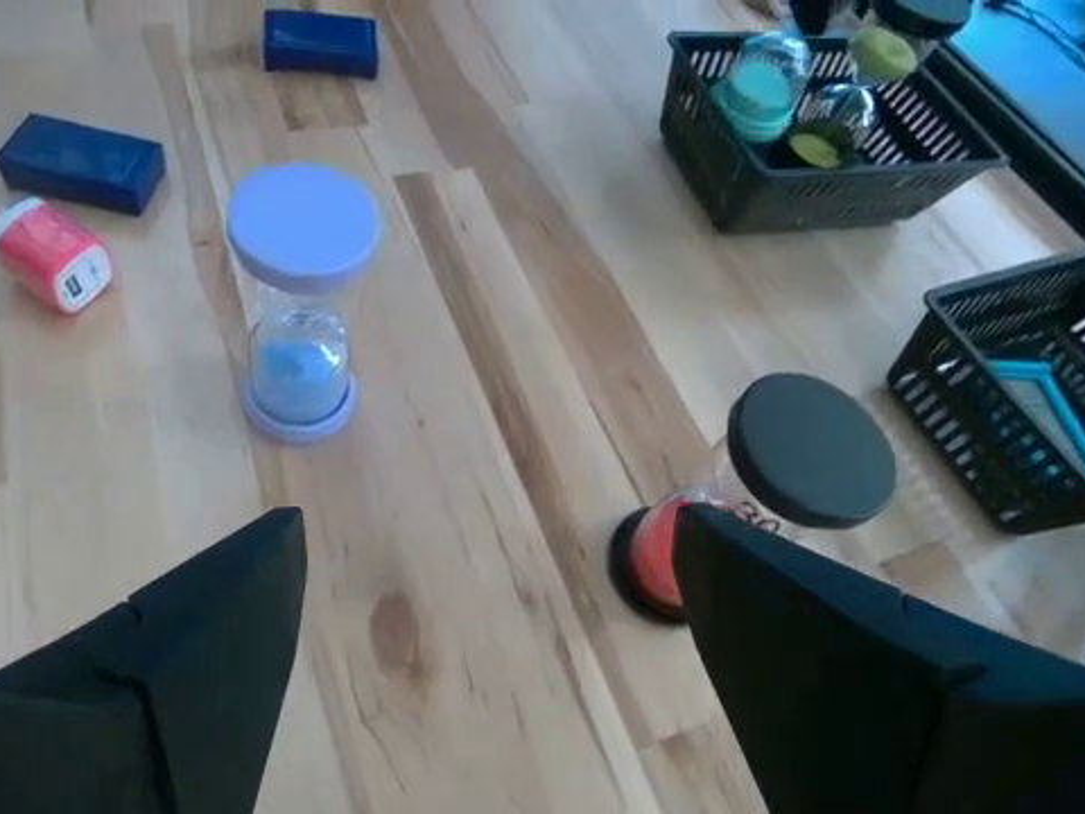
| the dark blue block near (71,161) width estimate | 3.5 centimeters |
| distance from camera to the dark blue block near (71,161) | 32.0 centimeters |
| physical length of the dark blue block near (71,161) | 6.6 centimeters |
